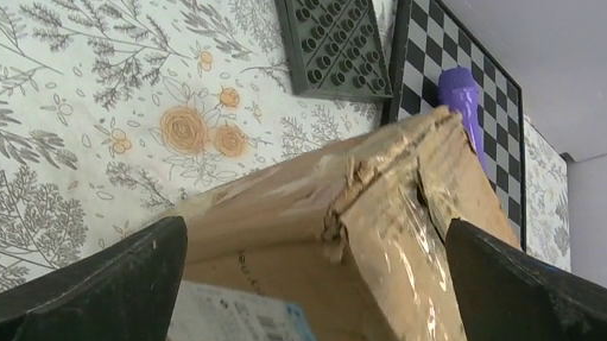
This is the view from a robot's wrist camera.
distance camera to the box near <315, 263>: 15.1 centimeters
